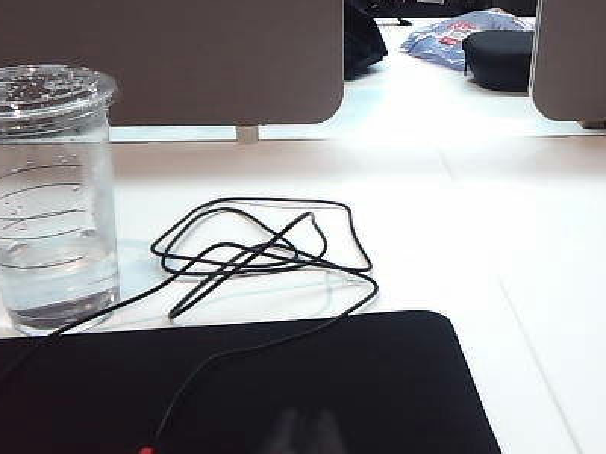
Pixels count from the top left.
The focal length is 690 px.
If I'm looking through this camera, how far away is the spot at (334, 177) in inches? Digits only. 25.5
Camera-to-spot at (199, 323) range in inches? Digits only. 17.5
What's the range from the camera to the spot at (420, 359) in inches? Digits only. 15.4
